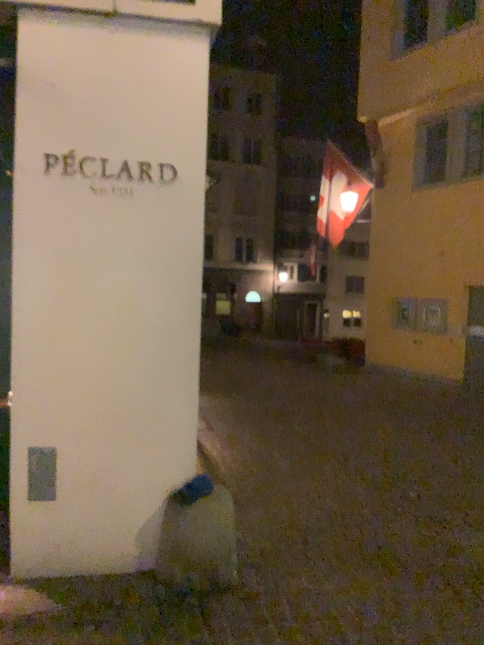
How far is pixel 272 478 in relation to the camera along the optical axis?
179 inches

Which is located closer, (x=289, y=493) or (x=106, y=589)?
(x=106, y=589)

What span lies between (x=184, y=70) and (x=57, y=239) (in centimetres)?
115

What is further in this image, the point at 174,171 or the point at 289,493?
the point at 289,493

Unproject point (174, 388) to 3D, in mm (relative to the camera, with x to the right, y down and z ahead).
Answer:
(-376, 407, 3039)

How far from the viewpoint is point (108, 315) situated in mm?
2973

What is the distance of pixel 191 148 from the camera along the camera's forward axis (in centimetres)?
298

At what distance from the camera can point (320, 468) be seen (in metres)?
4.79

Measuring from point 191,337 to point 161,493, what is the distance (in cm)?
90

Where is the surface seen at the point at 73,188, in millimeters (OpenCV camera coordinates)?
(-897, -676, 2896)

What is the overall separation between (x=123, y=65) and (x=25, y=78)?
509 millimetres

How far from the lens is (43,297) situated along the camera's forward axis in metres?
2.91

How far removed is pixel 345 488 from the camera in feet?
14.5

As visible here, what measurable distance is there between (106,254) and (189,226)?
48cm

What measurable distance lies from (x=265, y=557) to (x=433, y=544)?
1205 millimetres

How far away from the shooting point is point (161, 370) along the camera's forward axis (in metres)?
3.03

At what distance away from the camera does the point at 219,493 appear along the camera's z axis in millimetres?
3002

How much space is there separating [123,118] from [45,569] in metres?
2.51

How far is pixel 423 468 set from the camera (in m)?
4.89

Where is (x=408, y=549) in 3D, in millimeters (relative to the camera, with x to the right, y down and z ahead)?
(1094, 1530, 3547)

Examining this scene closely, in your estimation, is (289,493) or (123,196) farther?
(289,493)
